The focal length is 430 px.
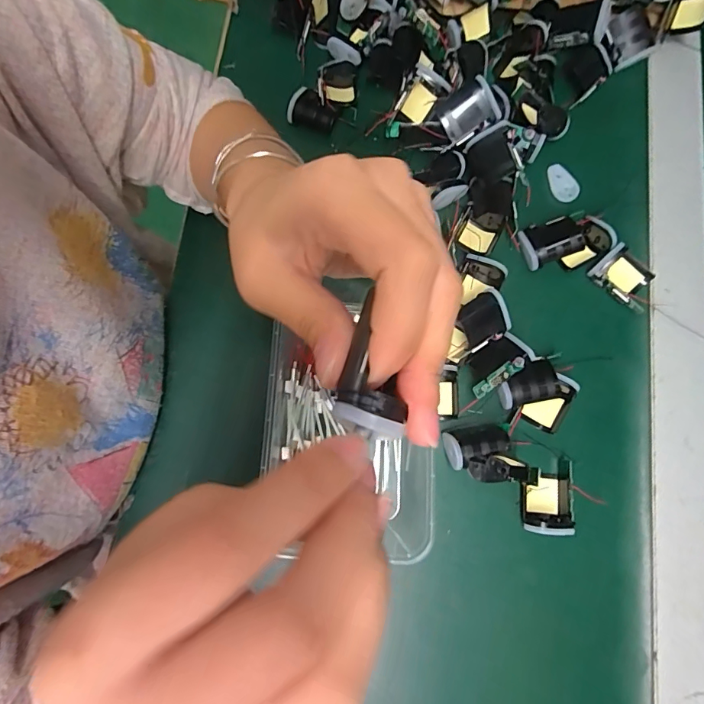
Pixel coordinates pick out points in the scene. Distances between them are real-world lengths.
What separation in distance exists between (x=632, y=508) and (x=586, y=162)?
0.286 m

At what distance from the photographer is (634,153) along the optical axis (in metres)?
0.377

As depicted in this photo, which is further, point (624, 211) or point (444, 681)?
point (624, 211)

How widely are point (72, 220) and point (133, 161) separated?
0.198 ft

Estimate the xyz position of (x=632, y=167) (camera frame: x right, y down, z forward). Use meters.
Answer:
(0.244, -0.160, 0.371)

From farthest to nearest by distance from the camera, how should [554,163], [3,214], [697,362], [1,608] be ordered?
[554,163]
[697,362]
[1,608]
[3,214]

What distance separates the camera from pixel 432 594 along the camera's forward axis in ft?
1.028

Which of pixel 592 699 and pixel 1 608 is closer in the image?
pixel 1 608

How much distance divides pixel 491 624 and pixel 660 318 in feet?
0.882

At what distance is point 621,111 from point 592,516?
355 mm

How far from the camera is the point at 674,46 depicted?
0.379 metres

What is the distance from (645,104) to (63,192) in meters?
0.476

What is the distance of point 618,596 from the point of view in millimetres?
307

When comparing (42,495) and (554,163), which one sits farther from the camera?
(554,163)

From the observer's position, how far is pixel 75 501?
0.253 meters

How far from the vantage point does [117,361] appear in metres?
0.270

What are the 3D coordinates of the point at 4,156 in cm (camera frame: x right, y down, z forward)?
(-15.9, -9.0, 19.6)

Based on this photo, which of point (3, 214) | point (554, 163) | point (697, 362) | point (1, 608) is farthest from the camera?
point (554, 163)

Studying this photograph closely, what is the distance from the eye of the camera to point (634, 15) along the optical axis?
0.373 metres

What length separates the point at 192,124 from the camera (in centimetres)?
26.9

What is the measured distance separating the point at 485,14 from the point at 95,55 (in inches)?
12.47

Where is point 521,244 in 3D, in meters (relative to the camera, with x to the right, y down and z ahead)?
(0.139, -0.088, 0.351)

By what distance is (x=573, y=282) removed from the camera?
357 millimetres
